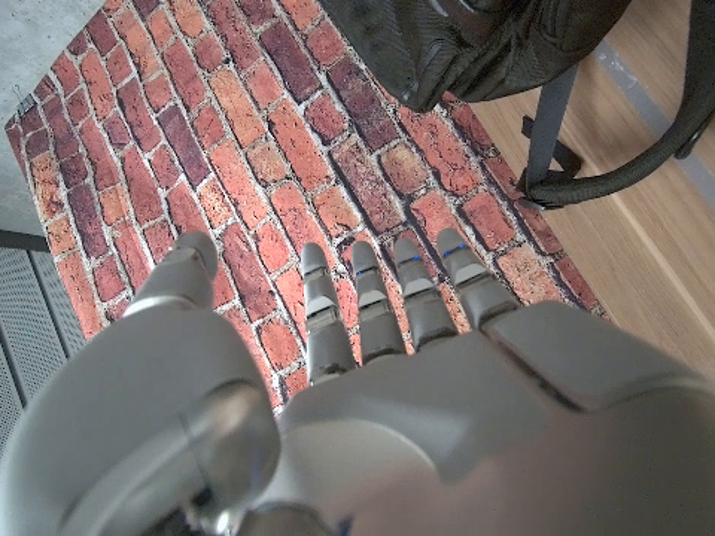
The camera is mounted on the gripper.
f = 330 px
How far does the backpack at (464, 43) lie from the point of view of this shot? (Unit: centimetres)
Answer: 27.6
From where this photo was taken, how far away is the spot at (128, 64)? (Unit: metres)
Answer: 0.750
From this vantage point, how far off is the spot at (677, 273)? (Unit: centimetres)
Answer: 36.6
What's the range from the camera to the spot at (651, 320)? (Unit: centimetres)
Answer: 44.6
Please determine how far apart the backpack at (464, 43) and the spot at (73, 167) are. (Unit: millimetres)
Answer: 881
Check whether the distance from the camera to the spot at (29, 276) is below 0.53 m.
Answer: Nope
